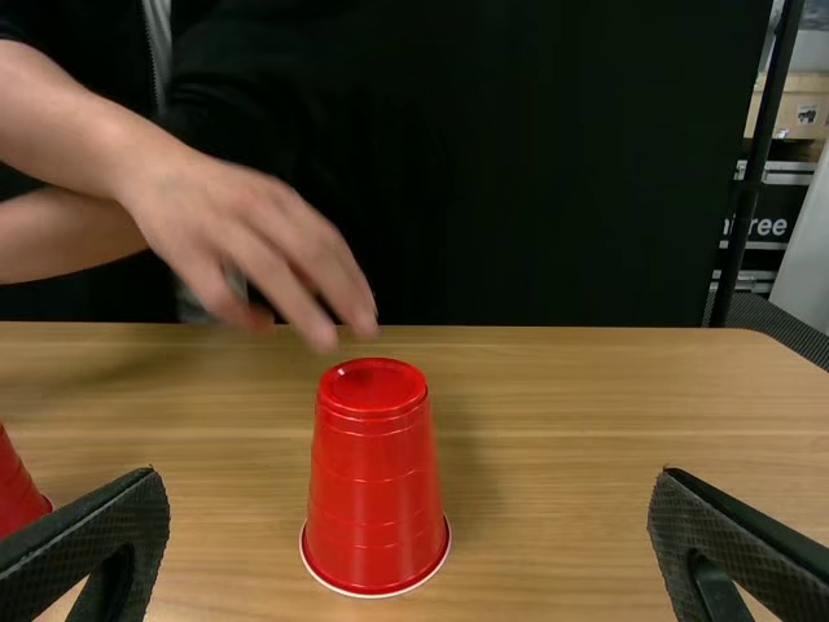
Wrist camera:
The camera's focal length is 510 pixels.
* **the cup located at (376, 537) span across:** 8 cm
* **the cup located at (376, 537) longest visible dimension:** 14 cm
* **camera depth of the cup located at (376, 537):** 28 cm
